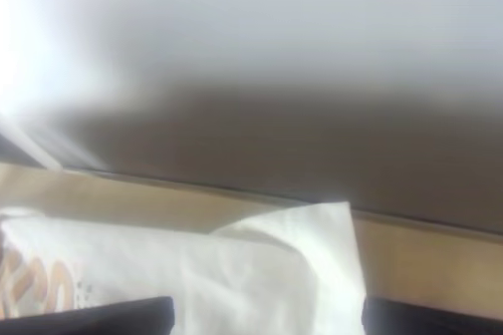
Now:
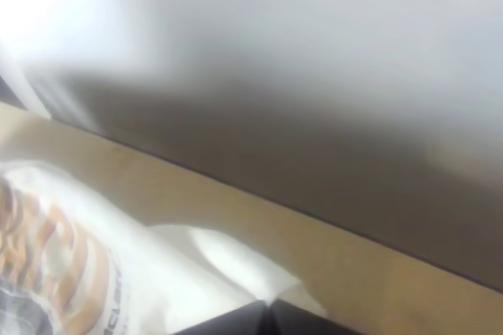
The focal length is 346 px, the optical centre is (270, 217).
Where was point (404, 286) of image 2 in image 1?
[437, 281]
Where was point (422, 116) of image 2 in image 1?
[420, 51]
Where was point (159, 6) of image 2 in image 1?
[102, 19]
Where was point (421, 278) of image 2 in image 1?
[461, 263]
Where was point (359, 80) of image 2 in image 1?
[332, 28]
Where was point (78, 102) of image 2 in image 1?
[77, 144]
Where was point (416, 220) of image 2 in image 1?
[451, 184]
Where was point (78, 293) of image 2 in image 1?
out of view
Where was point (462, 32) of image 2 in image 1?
out of view
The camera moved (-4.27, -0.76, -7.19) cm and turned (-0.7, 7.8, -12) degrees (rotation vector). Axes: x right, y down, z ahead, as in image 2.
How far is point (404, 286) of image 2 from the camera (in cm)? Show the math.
Match in image 1: (437, 281)
Lens distortion: too large to triangulate
Depth: about 21.4 cm
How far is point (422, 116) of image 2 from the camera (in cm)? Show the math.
Match in image 1: (420, 51)
Lens distortion: too large to triangulate
Depth: about 32.1 cm
